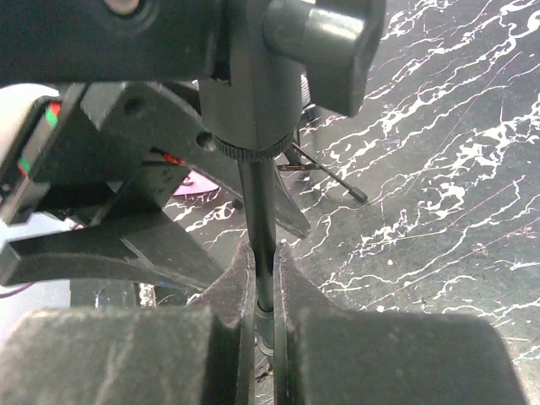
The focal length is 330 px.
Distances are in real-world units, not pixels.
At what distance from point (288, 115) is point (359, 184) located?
1.112 feet

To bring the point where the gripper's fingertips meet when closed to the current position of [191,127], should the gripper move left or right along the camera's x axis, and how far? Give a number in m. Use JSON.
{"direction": "left", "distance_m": 0.030}

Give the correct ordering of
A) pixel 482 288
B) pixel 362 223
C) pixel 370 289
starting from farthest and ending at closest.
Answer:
pixel 362 223, pixel 370 289, pixel 482 288

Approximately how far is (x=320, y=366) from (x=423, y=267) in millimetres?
330

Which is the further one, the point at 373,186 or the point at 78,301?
the point at 78,301

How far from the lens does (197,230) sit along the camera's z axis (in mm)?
478

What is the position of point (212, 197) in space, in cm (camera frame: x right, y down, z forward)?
(-8.7, -1.2, 49.8)

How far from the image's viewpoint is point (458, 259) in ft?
1.029

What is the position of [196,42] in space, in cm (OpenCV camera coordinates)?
(-1.6, -3.4, 6.9)

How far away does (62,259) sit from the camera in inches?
5.71

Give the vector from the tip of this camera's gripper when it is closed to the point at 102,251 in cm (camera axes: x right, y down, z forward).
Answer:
(-7.9, 0.2, 0.9)

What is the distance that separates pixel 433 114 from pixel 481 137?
0.065 metres

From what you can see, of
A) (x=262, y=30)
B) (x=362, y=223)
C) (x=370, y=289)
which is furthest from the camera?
(x=362, y=223)

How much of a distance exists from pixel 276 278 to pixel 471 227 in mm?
295

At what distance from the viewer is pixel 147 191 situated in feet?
0.618

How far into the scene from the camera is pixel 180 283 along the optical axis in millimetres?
180

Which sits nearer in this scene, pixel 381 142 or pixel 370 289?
pixel 370 289

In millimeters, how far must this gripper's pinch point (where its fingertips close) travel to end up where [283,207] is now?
26

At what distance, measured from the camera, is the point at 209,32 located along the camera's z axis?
0.224 feet

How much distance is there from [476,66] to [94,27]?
0.479 metres

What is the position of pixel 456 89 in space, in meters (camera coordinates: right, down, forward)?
(0.233, -0.146, 0.409)

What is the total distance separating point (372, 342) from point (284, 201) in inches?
5.38

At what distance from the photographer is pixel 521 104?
36.4cm

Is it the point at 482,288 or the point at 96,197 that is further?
the point at 482,288

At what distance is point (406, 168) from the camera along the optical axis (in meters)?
0.385

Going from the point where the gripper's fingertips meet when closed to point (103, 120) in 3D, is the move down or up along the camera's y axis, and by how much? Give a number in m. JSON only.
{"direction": "up", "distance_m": 0.048}

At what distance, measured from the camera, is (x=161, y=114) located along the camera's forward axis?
0.120 meters
